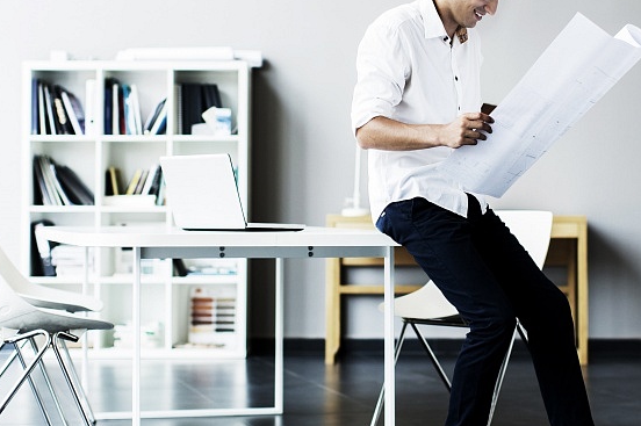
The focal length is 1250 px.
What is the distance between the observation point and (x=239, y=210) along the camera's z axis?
3872 mm

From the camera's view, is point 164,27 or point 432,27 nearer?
point 432,27

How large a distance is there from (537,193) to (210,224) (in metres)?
4.00

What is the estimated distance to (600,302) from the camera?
25.0 feet

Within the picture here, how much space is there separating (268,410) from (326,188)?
8.66 feet

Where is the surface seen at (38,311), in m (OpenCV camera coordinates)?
(-0.85, 0.30, 3.86)

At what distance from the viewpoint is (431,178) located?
354 centimetres

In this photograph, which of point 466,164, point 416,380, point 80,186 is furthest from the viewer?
point 80,186

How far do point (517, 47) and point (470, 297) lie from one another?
14.4ft

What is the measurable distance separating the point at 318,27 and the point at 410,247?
4210mm

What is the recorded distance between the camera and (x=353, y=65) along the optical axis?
7585 mm

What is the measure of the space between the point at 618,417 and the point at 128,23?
3973 millimetres

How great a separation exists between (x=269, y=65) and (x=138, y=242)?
162 inches

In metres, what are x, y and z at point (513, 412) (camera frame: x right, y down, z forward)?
(0.81, 0.84, 5.24)

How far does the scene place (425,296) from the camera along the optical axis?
16.1 ft

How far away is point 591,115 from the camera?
7608 mm

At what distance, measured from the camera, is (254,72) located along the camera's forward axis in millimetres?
7599

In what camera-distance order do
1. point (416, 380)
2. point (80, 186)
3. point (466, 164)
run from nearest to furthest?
point (466, 164)
point (416, 380)
point (80, 186)

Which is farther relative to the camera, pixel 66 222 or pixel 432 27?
pixel 66 222

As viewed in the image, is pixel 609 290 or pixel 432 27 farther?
pixel 609 290

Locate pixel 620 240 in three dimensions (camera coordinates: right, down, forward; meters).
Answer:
(1.85, 0.17, 7.60)

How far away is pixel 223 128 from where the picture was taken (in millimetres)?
7303

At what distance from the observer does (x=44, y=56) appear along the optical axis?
7623 mm
